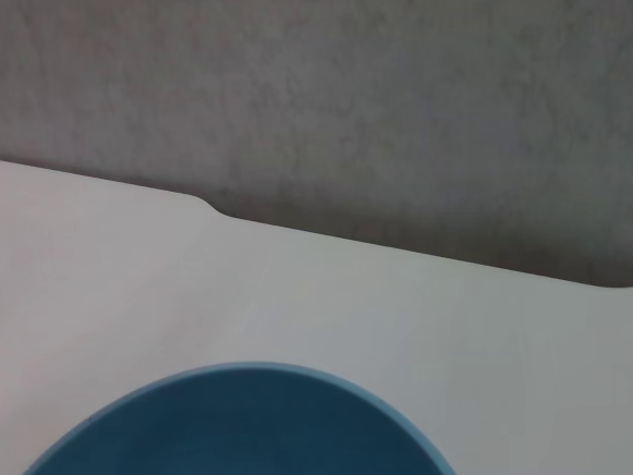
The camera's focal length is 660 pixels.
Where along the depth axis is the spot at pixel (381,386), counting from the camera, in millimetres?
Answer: 401
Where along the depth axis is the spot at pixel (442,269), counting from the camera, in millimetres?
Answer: 500
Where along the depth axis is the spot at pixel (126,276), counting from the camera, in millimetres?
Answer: 511
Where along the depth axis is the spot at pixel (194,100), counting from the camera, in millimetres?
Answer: 582
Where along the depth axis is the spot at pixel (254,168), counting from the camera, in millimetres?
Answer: 590
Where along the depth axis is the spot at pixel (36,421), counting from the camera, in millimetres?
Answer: 387
